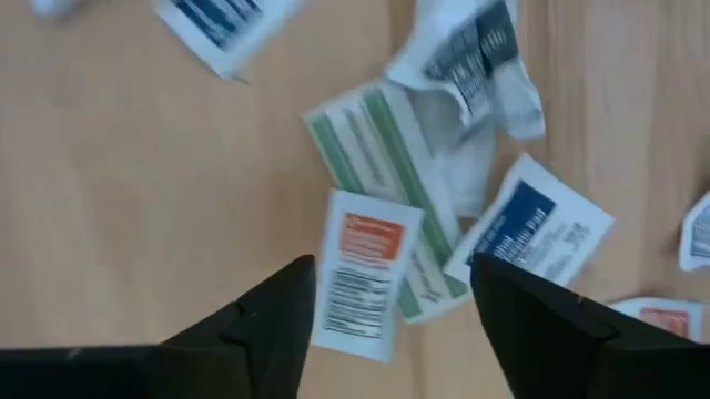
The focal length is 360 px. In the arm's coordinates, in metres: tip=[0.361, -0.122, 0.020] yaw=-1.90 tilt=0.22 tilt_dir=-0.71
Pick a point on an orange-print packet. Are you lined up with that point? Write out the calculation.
Orange-print packet: pixel (371, 237)
Going straight down, the gripper lands at: (380, 244)
Offset right in the picture ≈ -0.003 m
Offset up in the picture ≈ 0.003 m
Picture right, in the arm's axes = (cos(yaw), sin(yaw)) = (cos(-1.90), sin(-1.90)) = (-0.323, -0.946)
Picture up, in the arm's axes = (-sin(yaw), cos(yaw)) = (0.946, -0.323)
Move = offset right × picture right + offset up × picture up = -0.003 × (-0.323, -0.946) + 0.003 × (0.946, -0.323) = (0.004, 0.002) m
New position = tip + move = (0.361, -0.122) + (0.004, 0.002) = (0.365, -0.120) m
Length of the move = √(0.004² + 0.002²) = 0.004 m
Lined up (within 0.02 m)? 0.004 < 0.02, so yes
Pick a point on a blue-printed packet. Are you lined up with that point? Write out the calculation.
Blue-printed packet: pixel (540, 227)
Going straight down, the gripper lands at: (380, 244)
Offset right in the picture ≈ 0.060 m
Offset up in the picture ≈ 0.006 m
Picture right, in the arm's axes = (cos(yaw), sin(yaw)) = (cos(-1.90), sin(-1.90)) = (-0.323, -0.946)
Picture up, in the arm's axes = (-sin(yaw), cos(yaw)) = (0.946, -0.323)
Move = offset right × picture right + offset up × picture up = 0.060 × (-0.323, -0.946) + 0.006 × (0.946, -0.323) = (-0.014, -0.059) m
New position = tip + move = (0.361, -0.122) + (-0.014, -0.059) = (0.347, -0.181) m
Length of the move = √((-0.014)² + (-0.059)²) = 0.061 m
Lined up (within 0.02 m)? 0.061 ≥ 0.02, so no
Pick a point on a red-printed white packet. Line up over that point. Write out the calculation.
Red-printed white packet: pixel (671, 315)
Going straight down, the gripper lands at: (380, 244)
Offset right in the picture ≈ 0.118 m
Offset up in the picture ≈ -0.032 m
Picture right, in the arm's axes = (cos(yaw), sin(yaw)) = (cos(-1.90), sin(-1.90)) = (-0.323, -0.946)
Picture up, in the arm's axes = (-sin(yaw), cos(yaw)) = (0.946, -0.323)
Move = offset right × picture right + offset up × picture up = 0.118 × (-0.323, -0.946) + (-0.032) × (0.946, -0.323) = (-0.068, -0.101) m
New position = tip + move = (0.361, -0.122) + (-0.068, -0.101) = (0.293, -0.223) m
Length of the move = √((-0.068)² + (-0.101)²) = 0.122 m
Lined up before moving (within 0.02 m)? 0.122 ≥ 0.02, so no
